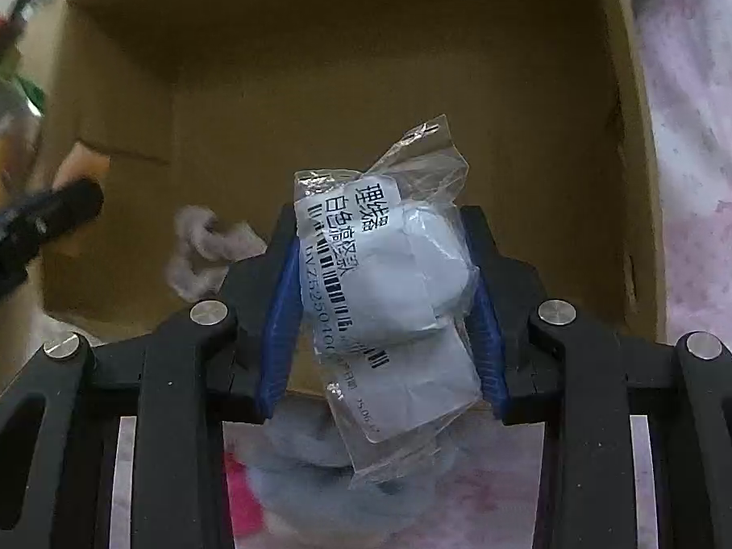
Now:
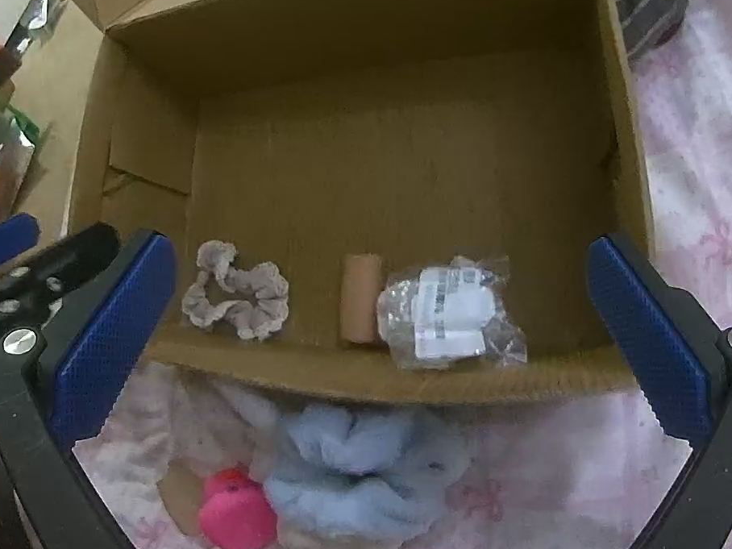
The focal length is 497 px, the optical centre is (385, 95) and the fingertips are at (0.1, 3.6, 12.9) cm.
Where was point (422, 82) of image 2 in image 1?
[408, 31]
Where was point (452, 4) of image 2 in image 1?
out of view
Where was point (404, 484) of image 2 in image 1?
[384, 476]
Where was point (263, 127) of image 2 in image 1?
[243, 90]
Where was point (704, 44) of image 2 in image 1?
out of view
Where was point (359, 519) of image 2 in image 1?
[337, 512]
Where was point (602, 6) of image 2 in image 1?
out of view
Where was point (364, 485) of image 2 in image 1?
[342, 477]
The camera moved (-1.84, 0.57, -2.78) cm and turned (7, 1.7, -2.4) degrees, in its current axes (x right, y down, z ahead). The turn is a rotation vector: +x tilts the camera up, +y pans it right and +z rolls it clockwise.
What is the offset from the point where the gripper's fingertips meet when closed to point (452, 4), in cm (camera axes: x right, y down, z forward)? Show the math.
In image 1: out of view, so can't triangulate
Estimated depth ≈ 24.9 cm
Right of the camera = (x - centre x) * depth / focal length = (452 - 385) * 24.9 / 497 = 3.4 cm
Down from the camera = (y - centre y) * depth / focal length = (4 - 95) * 24.9 / 497 = -4.6 cm
From the fingertips = (right, down, depth) - fingertips = (3.4, -4.6, 24.9) - (0.1, 3.6, 12.9) = (3.3, -8.2, 12.0) cm
Would the fingertips close on that exact spot? no
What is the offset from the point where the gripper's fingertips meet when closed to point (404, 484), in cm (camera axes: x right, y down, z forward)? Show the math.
In image 1: (384, 476)
Lens distortion: noticeable, but triangulation still works here
Corrected for the turn = (384, 476) rotated by (-7, -1.7, 2.4) degrees = (349, 583)
Disparity in y = 583 - 484 = 99 px
Pixels from centre = 583 - 95 = 488 px
Depth = (focal length * move down - pixels from centre * move ahead) / disparity = (497 * 0.57 - 488 * (-2.78)) / 99 = (283.29 - (-1356.64)) / 99 = 1639.93 / 99 = 16.6 cm
Right of the camera ≈ 0.8 cm
Down from the camera ≈ 16.7 cm
From the fingertips = (right, down, depth) - fingertips = (0.8, 16.7, 16.6) - (0.1, 3.6, 12.9) = (0.7, 13.1, 3.7) cm
Would the fingertips close on that exact spot? no
